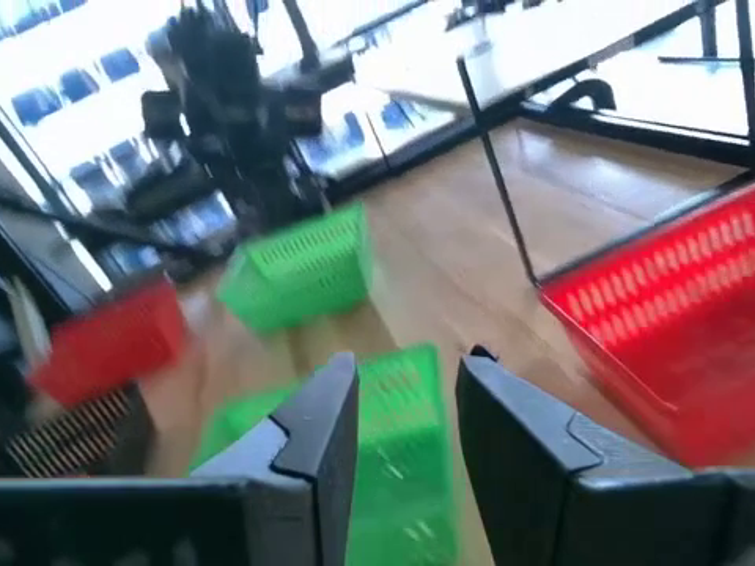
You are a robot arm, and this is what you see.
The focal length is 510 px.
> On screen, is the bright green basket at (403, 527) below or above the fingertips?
below
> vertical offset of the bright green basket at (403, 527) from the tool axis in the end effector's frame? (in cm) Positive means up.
-12.6
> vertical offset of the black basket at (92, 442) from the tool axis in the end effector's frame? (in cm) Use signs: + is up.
-23.2
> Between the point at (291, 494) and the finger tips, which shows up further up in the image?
the finger tips
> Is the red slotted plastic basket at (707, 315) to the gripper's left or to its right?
right
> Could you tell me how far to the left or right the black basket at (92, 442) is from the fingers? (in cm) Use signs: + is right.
-24.8
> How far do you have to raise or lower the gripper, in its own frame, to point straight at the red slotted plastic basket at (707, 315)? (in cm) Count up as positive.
-6.8
